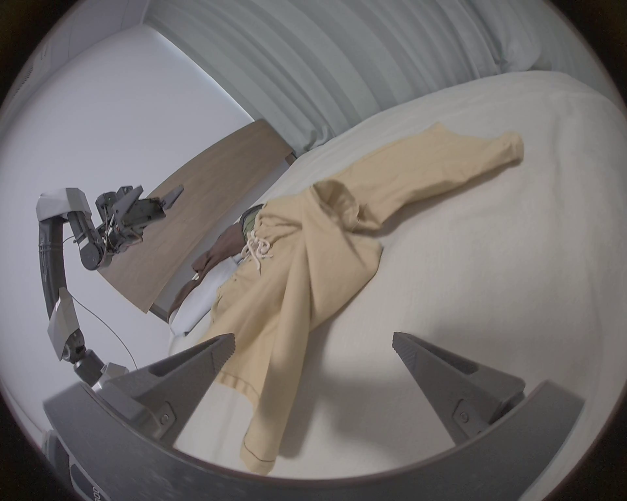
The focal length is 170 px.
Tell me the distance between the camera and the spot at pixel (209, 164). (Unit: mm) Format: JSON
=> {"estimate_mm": 880}
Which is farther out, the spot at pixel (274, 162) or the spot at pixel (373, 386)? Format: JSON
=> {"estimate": "spot at pixel (274, 162)"}
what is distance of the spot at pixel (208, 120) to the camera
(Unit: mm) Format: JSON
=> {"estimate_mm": 904}
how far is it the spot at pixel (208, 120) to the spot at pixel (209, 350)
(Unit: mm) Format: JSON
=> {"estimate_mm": 1477}
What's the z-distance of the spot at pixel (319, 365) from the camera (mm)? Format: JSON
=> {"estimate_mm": 114}
